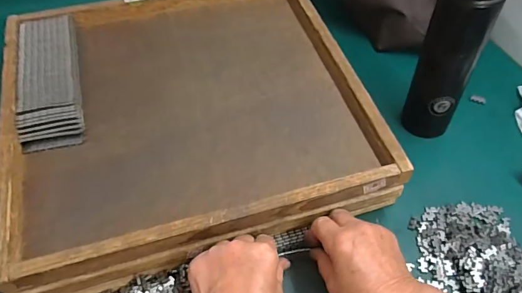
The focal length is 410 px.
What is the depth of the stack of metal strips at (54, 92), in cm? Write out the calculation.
Endpoints: (40, 18), (52, 149)
Actual size: about 15.8 cm
Size in the image = sqrt((52 - 40)^2 + (149 - 18)^2) = 132 px
Depth = focal length * actual size / size in the image = 410 * 15.8 / 132 = 49.1 cm
